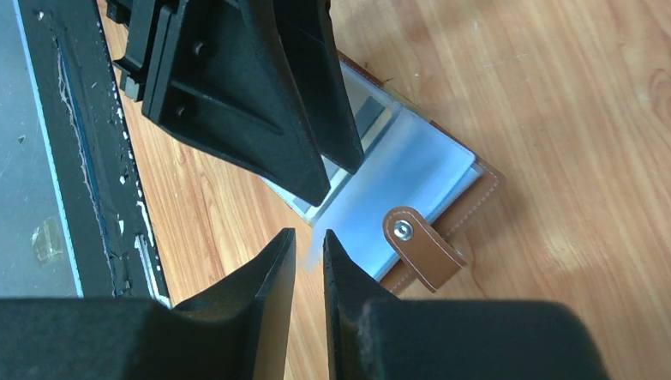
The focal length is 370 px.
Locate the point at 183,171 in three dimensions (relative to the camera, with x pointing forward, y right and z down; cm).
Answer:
(30.6, -12.8, -1.6)

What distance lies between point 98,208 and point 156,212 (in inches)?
3.25

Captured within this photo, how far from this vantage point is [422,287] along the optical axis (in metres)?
0.224

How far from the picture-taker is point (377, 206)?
0.698ft

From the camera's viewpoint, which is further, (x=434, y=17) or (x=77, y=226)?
(x=77, y=226)

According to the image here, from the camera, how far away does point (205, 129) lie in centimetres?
16.4

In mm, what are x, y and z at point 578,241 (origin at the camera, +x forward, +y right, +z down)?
(191, 123, 26)

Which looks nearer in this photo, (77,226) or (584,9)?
(584,9)

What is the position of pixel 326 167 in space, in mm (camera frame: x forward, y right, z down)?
(232, -6, -14)

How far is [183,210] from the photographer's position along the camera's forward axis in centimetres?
30.7

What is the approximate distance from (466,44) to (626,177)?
0.347 feet

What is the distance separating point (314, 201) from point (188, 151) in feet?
0.601

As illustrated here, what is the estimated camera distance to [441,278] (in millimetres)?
174

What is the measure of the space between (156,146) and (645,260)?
0.345 m

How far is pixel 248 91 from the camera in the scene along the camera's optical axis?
0.151 meters

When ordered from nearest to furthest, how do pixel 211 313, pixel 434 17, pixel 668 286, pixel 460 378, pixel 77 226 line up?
1. pixel 460 378
2. pixel 211 313
3. pixel 668 286
4. pixel 434 17
5. pixel 77 226

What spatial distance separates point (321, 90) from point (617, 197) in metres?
0.154

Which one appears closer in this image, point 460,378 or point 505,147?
point 460,378

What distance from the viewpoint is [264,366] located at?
7.5cm

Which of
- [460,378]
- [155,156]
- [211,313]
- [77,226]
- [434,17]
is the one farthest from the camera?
[77,226]

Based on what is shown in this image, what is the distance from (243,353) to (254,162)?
0.383 ft

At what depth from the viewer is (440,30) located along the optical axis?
21.8 cm

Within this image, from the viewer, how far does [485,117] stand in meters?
0.208
